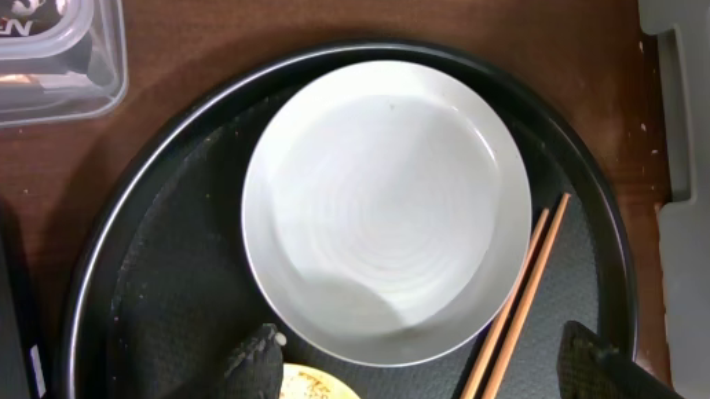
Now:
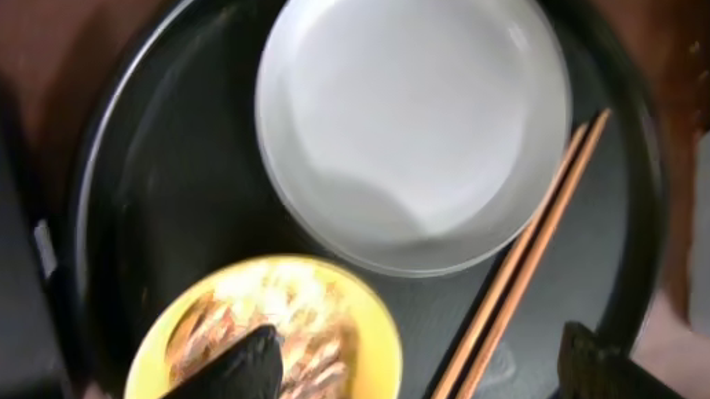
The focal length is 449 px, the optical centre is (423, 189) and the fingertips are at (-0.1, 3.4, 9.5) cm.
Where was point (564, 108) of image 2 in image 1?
[527, 196]
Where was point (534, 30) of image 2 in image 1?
[493, 129]
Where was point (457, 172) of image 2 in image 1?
[432, 263]
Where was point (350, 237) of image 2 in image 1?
[330, 334]
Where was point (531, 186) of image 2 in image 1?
[503, 270]
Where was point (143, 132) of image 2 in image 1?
[136, 249]
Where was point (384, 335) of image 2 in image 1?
out of view
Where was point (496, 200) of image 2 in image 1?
[470, 286]
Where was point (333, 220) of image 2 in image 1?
[314, 319]
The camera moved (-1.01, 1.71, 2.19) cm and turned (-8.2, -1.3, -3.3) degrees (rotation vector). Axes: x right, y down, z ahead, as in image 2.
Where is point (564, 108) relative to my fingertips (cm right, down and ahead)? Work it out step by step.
Same point in image 1: (527, 196)
Lens distortion: small
Corrected for the turn = (527, 196) rotated by (8.2, 1.3, 3.3) degrees = (540, 138)
Disparity in y = 138 - 108 = 30 px
Pixels from centre = 138 - 189 = -51 px
Depth = (focal length * move down - pixels from centre * move ahead) / disparity = (449 * 1.71 - (-51) * 2.19) / 30 = (767.79 - (-111.69)) / 30 = 879.48 / 30 = 29.3 cm
Right of the camera = (x - centre x) * depth / focal length = (564 - 423) * 29.3 / 449 = 9.2 cm
Down from the camera = (y - centre y) * depth / focal length = (108 - 189) * 29.3 / 449 = -5.3 cm
Offset = (right, down, depth) - fingertips = (9.2, -5.3, 29.3) - (-0.1, 3.4, 9.5) = (9.3, -8.7, 19.8) cm
Between the fingers? no
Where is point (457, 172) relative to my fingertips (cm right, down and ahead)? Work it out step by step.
Same point in image 1: (432, 263)
Lens distortion: small
Corrected for the turn = (432, 263) rotated by (8.2, 1.3, 3.3) degrees = (440, 199)
Disparity in y = 199 - 172 = 27 px
Pixels from centre = 199 - 189 = 10 px
Depth = (focal length * move down - pixels from centre * move ahead) / disparity = (449 * 1.71 - 10 * 2.19) / 27 = (767.79 - 21.9) / 27 = 745.89 / 27 = 27.6 cm
Right of the camera = (x - centre x) * depth / focal length = (457 - 423) * 27.6 / 449 = 2.1 cm
Down from the camera = (y - centre y) * depth / focal length = (172 - 189) * 27.6 / 449 = -1.0 cm
Offset = (right, down, depth) - fingertips = (2.1, -1.0, 27.6) - (-0.1, 3.4, 9.5) = (2.2, -4.4, 18.1) cm
Between the fingers? no
